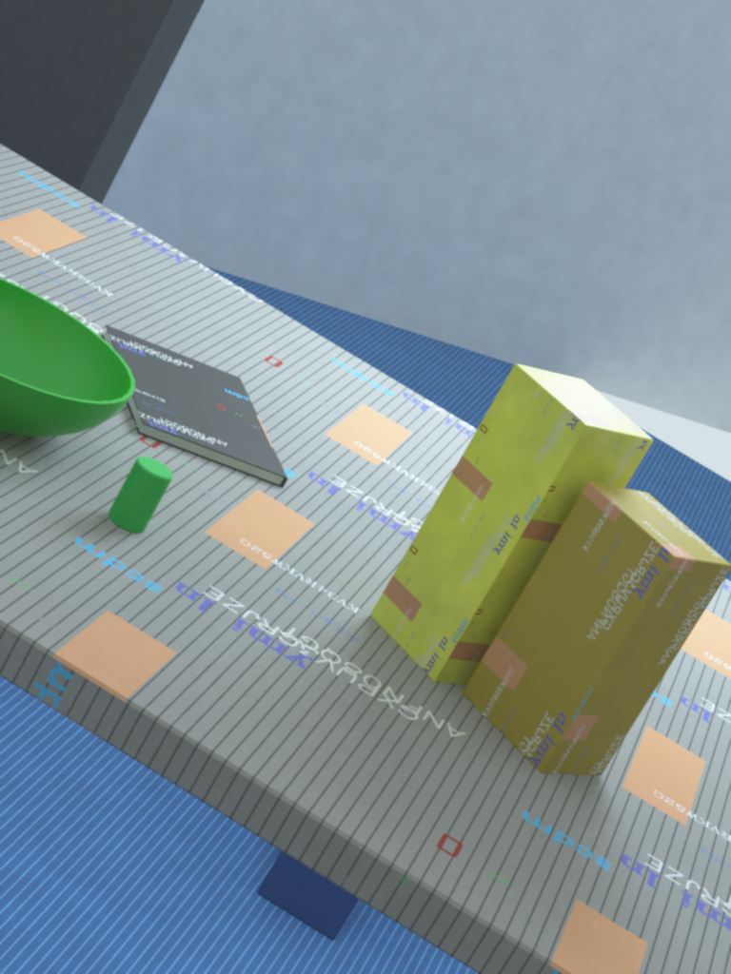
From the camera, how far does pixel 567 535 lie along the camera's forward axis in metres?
1.602

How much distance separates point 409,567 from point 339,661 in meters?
0.106

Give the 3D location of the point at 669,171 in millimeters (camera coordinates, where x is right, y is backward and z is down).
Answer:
(748, -6112, -776)

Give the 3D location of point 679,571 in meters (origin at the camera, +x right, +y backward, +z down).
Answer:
(0.196, -1.555, 0.053)

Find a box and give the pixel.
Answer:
(503,516)

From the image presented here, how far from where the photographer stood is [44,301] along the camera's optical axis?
1.746m

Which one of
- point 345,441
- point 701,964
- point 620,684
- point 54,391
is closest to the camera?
point 701,964

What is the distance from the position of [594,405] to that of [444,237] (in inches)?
169.34

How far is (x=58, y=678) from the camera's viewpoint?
4.603ft

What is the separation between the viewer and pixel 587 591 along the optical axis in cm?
158.6

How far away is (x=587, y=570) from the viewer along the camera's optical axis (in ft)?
5.209

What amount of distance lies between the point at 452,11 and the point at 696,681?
3854 mm

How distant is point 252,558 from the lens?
1.674 metres

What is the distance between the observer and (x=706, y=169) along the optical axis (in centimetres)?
616.5

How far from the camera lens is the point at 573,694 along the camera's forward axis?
62.38 inches

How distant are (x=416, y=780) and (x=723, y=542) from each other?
14.187ft

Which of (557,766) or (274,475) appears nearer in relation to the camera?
(557,766)

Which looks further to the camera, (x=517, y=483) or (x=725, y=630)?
(x=725, y=630)
